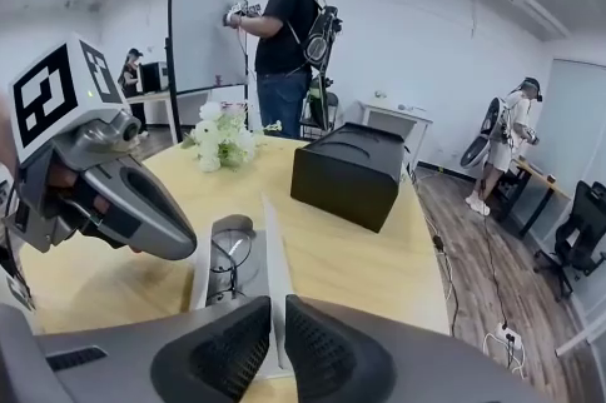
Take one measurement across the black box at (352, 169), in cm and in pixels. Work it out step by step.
Physical size ≈ 13.5 cm
Edges: (299, 148), (398, 188)
Apparent size = √((398 - 299)² + (188 - 148)²) = 107 px
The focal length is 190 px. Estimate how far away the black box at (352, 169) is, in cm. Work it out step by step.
Distance = focal length × physical size / apparent size = 190 × 13.5 / 107 = 24.0 cm
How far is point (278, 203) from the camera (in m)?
0.29
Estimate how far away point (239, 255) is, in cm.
20.7
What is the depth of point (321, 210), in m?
0.28
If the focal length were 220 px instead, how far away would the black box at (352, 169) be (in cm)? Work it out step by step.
Distance = focal length × physical size / apparent size = 220 × 13.5 / 107 = 27.8 cm
